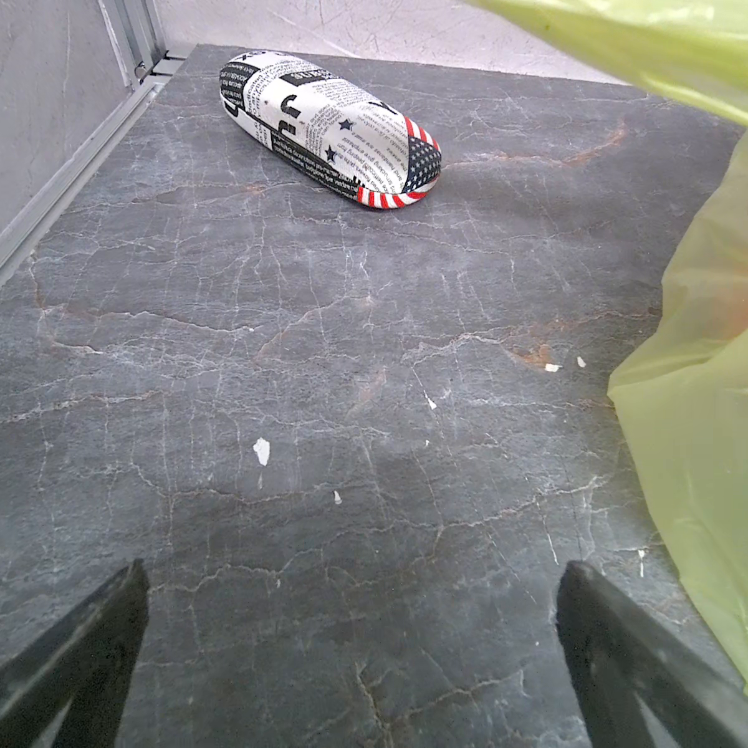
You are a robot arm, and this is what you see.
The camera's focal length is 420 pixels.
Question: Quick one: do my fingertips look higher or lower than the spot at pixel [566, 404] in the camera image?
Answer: lower

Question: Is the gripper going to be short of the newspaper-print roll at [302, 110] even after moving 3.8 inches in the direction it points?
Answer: yes

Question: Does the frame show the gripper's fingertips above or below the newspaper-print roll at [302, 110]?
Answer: below

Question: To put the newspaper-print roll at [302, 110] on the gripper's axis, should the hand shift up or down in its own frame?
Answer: up

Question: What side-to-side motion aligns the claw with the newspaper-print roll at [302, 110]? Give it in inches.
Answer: left: 1.1 inches

